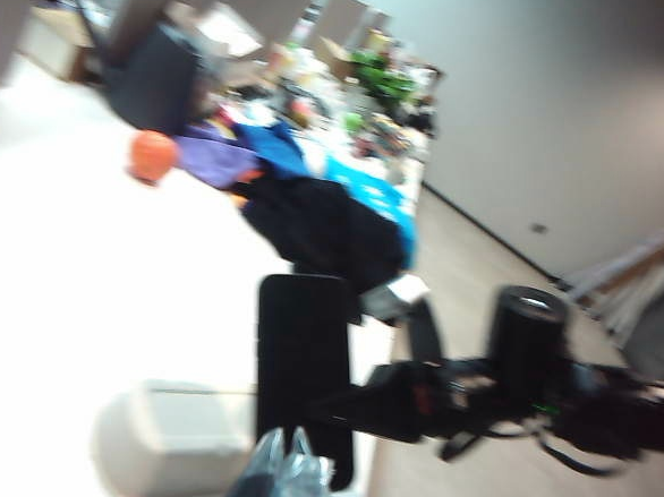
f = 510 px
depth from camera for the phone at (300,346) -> 41.1 centimeters
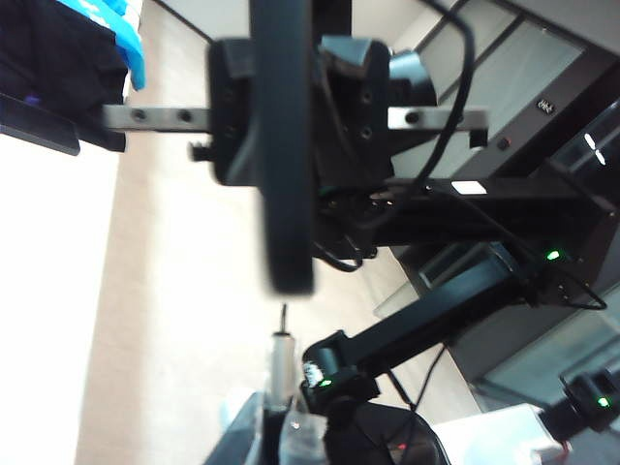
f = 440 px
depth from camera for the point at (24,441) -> 34.8 centimeters
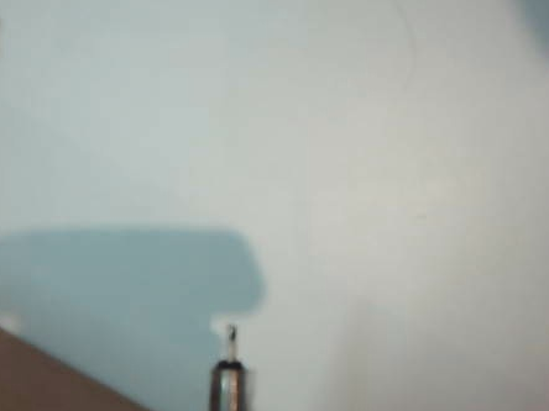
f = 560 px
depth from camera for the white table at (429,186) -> 17.0 centimeters
